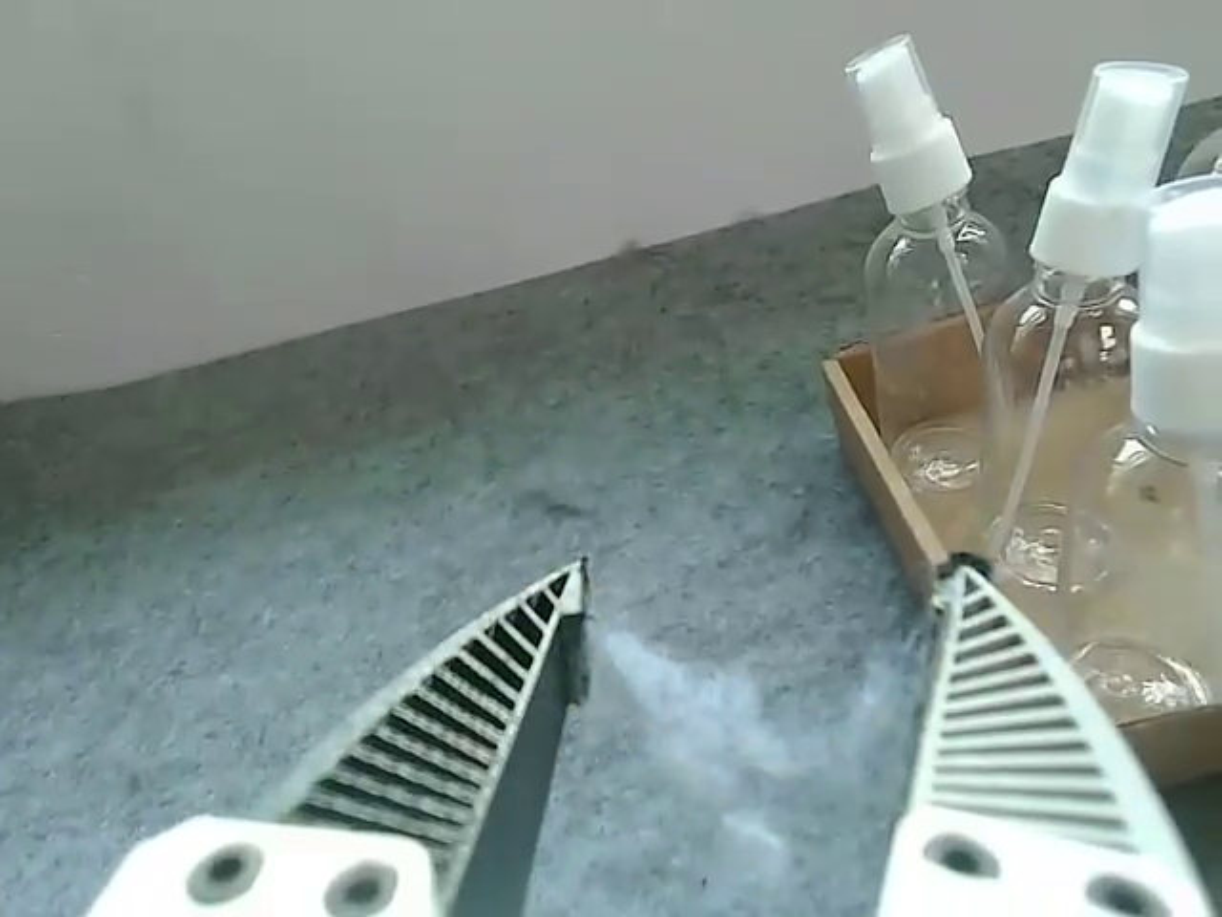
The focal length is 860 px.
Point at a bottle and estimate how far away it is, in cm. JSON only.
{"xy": [940, 262], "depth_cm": 24.5}
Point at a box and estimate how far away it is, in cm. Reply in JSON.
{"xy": [1177, 746], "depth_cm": 20.0}
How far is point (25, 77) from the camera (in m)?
0.418
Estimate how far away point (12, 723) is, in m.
0.347
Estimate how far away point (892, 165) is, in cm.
22.8
